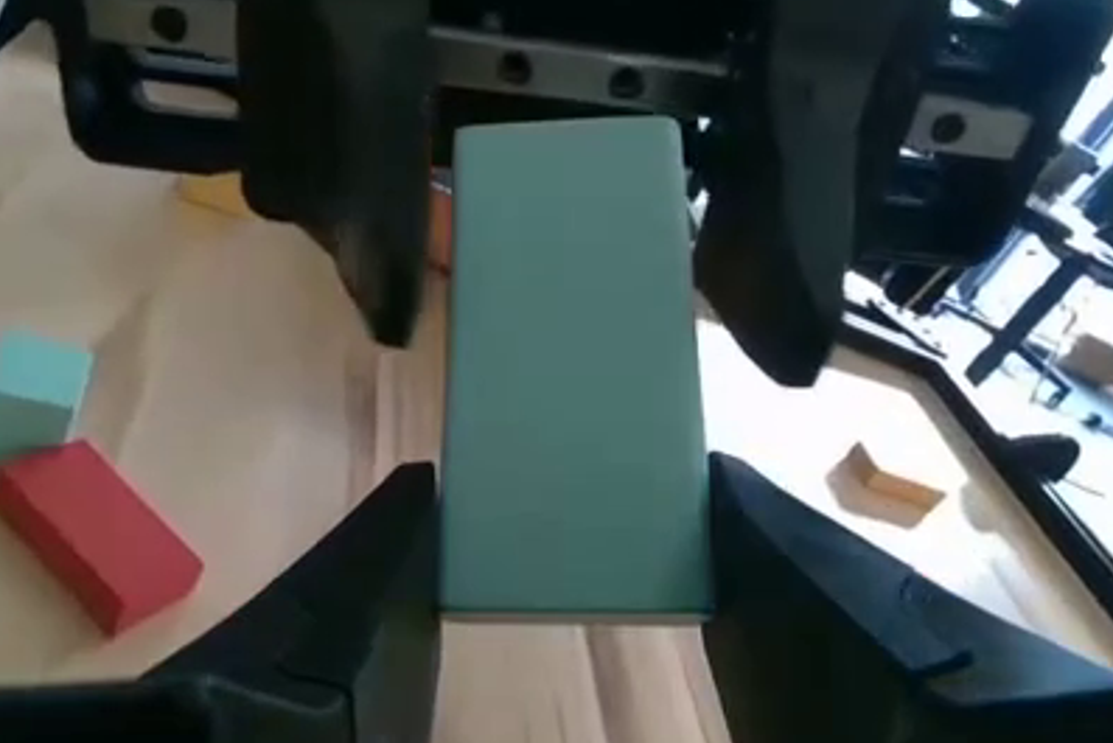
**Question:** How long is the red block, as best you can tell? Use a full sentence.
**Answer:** Based on the photo, the length of the red block is estimated at 6.3cm.

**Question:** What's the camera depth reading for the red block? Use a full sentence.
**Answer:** The red block sits 26.7cm from the camera.

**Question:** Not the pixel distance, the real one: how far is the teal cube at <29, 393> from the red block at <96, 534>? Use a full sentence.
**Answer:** Between the teal cube at <29, 393> and the red block at <96, 534>, the distance is 4.8cm.

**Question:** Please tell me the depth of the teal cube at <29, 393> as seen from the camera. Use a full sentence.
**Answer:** The teal cube at <29, 393> has a depth from the camera of 27.6cm.

